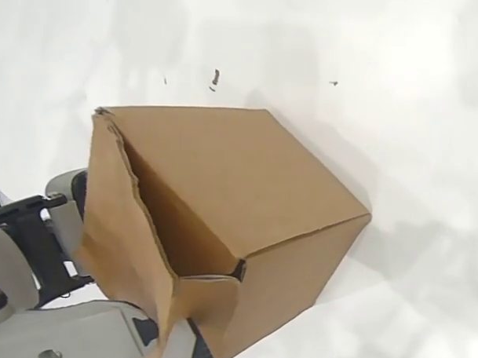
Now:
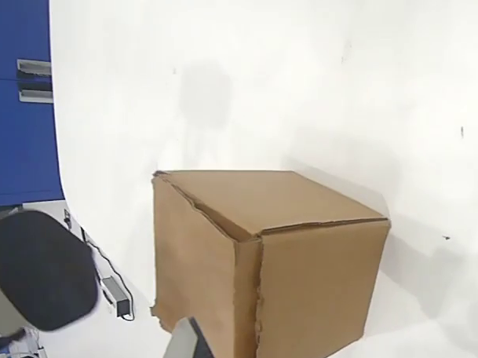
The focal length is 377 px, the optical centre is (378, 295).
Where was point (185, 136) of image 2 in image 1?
[63, 32]
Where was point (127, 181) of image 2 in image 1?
[13, 102]
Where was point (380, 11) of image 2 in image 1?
out of view
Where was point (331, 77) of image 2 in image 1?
out of view
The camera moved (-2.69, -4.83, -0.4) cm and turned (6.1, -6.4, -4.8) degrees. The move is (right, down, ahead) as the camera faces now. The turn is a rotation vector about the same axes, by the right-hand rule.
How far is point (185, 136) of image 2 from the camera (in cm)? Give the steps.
Match in image 1: (63, 32)
Lens distortion: too large to triangulate
Depth ≈ 28.1 cm
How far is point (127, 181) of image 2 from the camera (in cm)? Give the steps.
Match in image 1: (13, 102)
Lens distortion: too large to triangulate
Depth ≈ 35.6 cm
